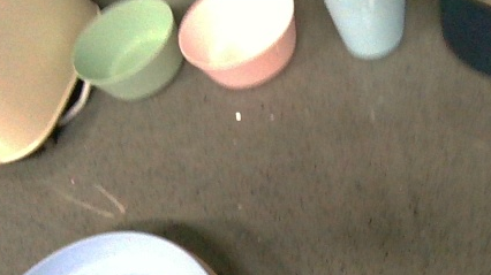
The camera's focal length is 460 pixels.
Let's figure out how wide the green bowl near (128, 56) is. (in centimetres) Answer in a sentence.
The green bowl near (128, 56) is approximately 11.1 cm in width.
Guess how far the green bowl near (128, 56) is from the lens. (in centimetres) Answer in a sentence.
The green bowl near (128, 56) appears at a camera distance of 50.4 cm.
